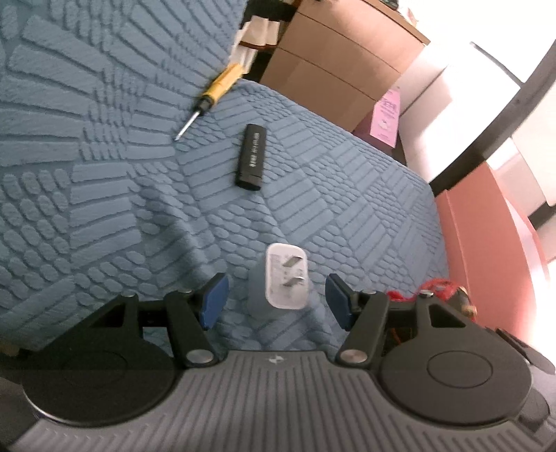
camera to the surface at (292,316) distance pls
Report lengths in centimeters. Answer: 18.9 cm
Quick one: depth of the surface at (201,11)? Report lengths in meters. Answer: 0.160 m
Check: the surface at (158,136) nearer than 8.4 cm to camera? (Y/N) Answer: N
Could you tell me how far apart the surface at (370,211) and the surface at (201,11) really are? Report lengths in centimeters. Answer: 26.9 cm
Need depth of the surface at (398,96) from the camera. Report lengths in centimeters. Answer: 111.4 cm
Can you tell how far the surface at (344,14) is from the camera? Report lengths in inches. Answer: 23.4 in
